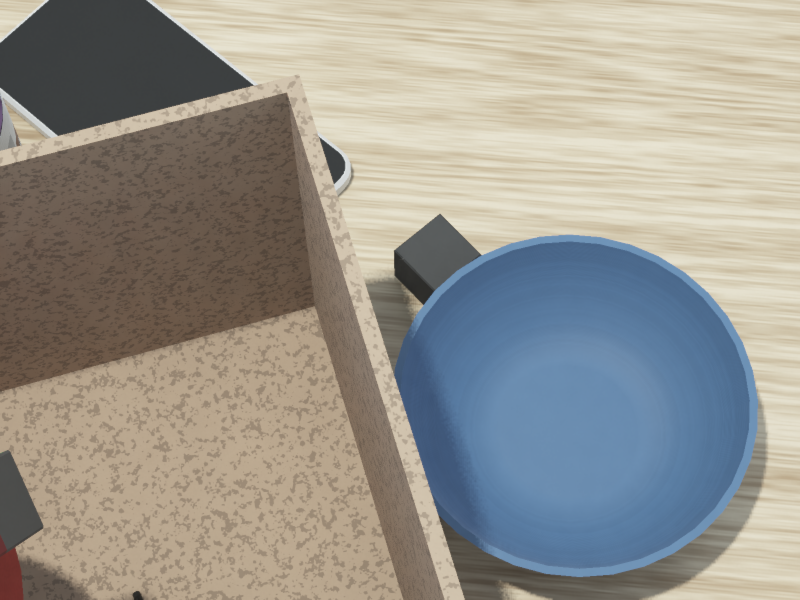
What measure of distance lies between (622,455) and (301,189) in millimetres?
171

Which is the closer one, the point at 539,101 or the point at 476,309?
the point at 476,309

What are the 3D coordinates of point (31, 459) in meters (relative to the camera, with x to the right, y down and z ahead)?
(-0.142, 0.062, 0.700)

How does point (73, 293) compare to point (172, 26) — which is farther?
point (172, 26)

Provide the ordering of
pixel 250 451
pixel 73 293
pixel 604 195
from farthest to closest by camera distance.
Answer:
pixel 604 195 > pixel 250 451 > pixel 73 293

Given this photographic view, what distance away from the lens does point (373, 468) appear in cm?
64.5

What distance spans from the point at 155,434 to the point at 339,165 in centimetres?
13.5

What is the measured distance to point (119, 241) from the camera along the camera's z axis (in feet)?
2.066

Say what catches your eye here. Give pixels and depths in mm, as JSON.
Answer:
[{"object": "cube", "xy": [431, 257], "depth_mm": 710}]

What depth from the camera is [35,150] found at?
56.6 cm

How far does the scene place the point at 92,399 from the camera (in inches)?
27.97

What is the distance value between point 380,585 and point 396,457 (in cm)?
15.4

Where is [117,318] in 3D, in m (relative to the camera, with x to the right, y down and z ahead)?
(-0.106, 0.007, 0.684)

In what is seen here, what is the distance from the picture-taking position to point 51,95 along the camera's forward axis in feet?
2.495

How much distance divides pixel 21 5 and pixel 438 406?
26.4 centimetres

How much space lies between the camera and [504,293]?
0.707 metres

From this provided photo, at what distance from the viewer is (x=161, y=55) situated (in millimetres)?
768

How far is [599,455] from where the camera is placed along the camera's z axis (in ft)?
2.289
